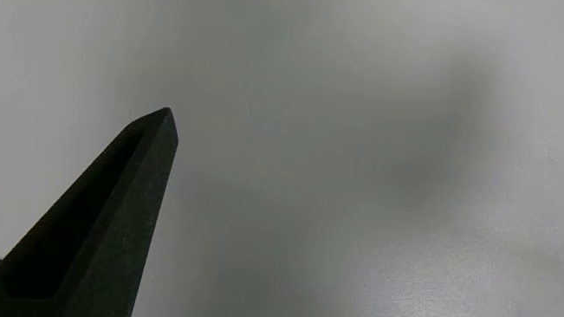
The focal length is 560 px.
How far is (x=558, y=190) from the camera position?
0.194 m

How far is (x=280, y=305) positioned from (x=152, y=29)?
0.355 ft

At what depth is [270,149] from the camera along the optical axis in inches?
7.97

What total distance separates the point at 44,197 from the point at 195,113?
0.201 ft

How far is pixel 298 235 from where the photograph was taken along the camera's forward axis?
0.661 ft

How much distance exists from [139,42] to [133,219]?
0.411 feet

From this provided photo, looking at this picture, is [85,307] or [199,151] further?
[199,151]

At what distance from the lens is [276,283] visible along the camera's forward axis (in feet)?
0.663

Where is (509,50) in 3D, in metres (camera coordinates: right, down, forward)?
(0.082, -0.039, 0.195)

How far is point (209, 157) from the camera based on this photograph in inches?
8.04

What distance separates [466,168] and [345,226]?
0.158ft

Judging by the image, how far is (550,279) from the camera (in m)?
0.194

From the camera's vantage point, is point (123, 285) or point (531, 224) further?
point (531, 224)

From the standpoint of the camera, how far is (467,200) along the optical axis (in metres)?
0.196

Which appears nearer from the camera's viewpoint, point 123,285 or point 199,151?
point 123,285

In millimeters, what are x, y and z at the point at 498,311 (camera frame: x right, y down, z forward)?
(78, 55, 195)

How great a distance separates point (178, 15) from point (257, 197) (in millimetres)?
71

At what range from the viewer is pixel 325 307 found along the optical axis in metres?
0.201

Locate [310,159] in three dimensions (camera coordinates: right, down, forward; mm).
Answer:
(11, 0, 201)

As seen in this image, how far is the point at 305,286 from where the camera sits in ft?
0.660

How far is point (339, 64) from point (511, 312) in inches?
4.28
